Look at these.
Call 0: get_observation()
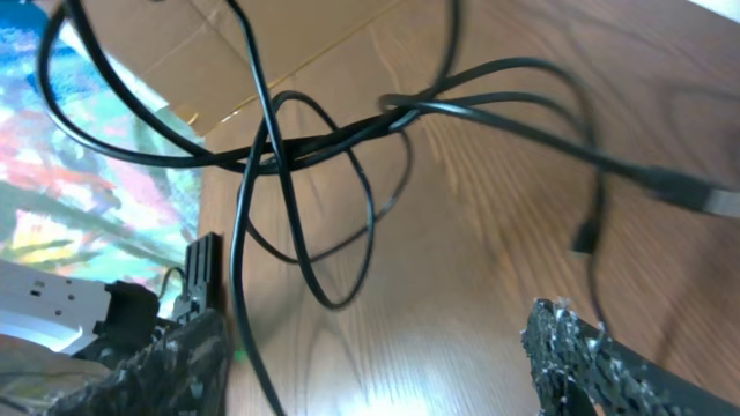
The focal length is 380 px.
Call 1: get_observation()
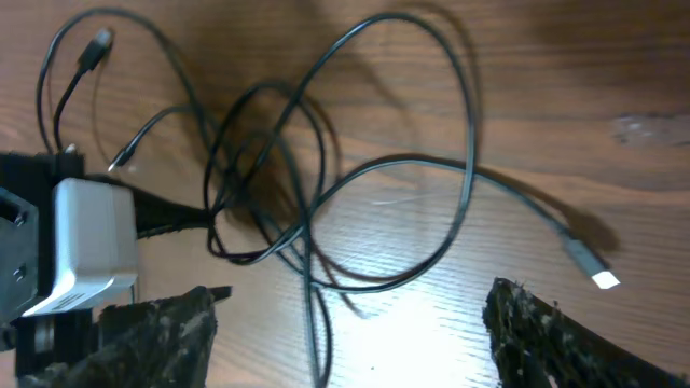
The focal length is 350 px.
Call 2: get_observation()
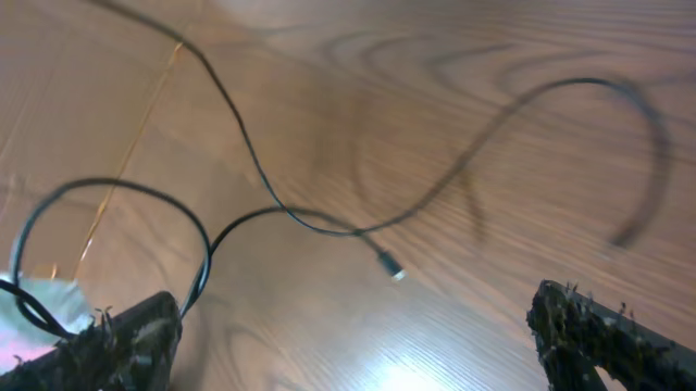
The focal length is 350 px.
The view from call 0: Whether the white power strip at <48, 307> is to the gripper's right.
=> No.
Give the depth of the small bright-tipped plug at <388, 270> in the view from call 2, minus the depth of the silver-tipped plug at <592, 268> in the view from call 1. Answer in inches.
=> 8.8 in.
